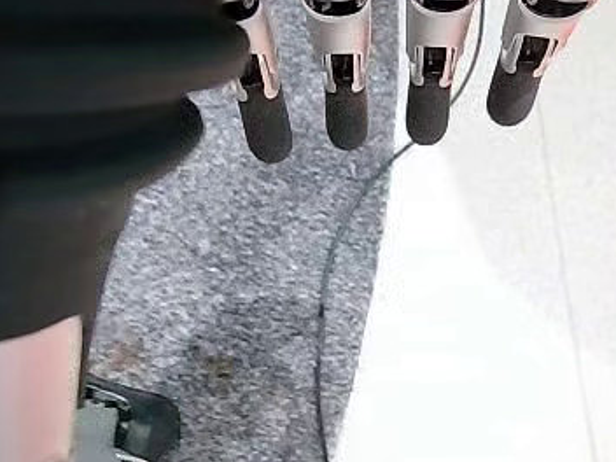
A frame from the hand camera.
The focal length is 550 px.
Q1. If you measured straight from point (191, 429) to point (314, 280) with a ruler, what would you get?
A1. ~179 mm.

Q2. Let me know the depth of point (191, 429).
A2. ~515 mm.

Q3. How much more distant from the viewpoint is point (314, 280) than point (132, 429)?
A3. ~125 mm.

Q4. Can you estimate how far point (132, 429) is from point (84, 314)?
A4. ~419 mm.

